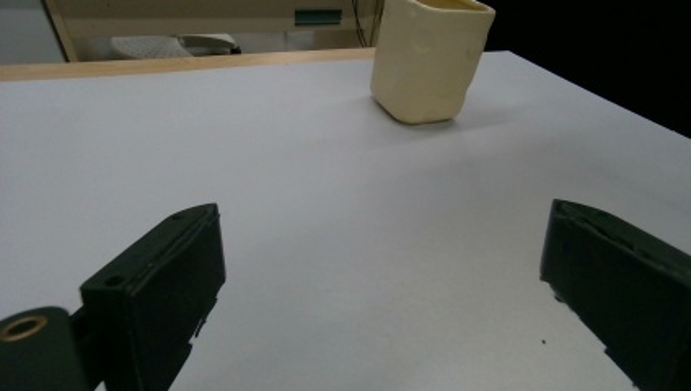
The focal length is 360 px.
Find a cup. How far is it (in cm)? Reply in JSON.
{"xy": [429, 57], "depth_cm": 30.8}
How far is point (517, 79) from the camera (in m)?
0.50
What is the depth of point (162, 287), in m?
0.07
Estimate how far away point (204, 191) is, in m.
0.25
